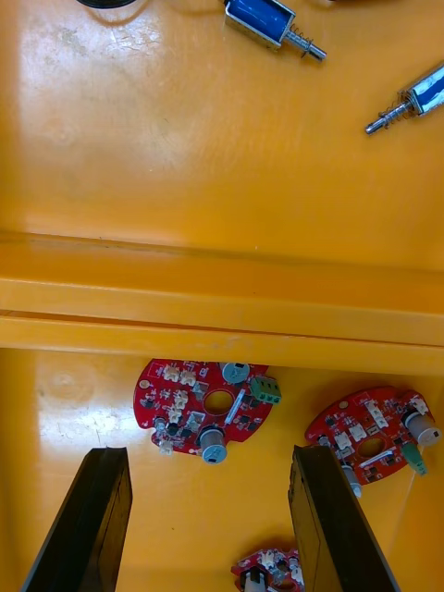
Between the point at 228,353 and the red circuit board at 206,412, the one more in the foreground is the point at 228,353.
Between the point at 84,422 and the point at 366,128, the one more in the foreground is the point at 366,128.
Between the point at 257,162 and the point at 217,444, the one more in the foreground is the point at 257,162.
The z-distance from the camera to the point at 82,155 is 19.5cm.
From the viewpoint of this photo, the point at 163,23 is 17.6cm away.
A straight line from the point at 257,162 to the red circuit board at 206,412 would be 15.6cm long.
